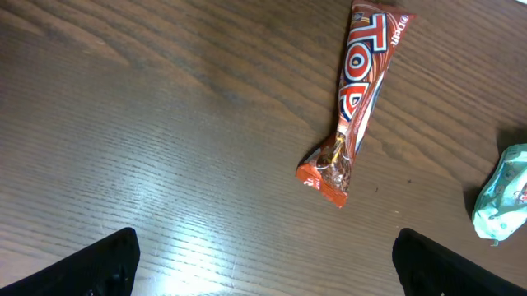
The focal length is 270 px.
Question: Check the wrist cam and decide if the hand goes up or down to aim at the snack bag at (380,21).
Answer: up

Question: Find the left/right offset of the green packet relative to the tips of the gripper. Measure in millimeters.
Answer: right 255 millimeters

Question: For the next grasp on the snack bag at (380,21), shift left or shift right?
Answer: right

Question: Depth estimate for the snack bag at (380,21), please. Measure in millimeters.
Answer: 214 millimeters

Question: Determine if the end effector, advanced 200 millimeters along its pointing direction, would still be short of the green packet. (Y/N)
Answer: N

